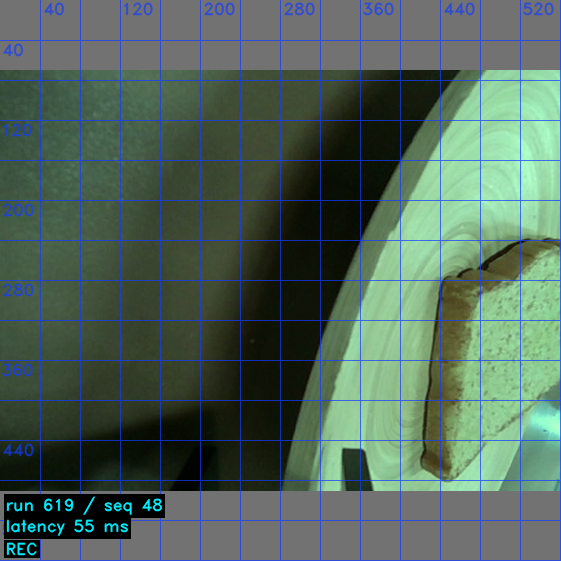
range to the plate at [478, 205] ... 9.3 in
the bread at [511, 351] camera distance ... 11.1 in
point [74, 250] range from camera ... 4.3 in
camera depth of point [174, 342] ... 5.4 in
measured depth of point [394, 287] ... 7.3 in
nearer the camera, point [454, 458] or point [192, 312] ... point [192, 312]
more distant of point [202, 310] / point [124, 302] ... point [202, 310]
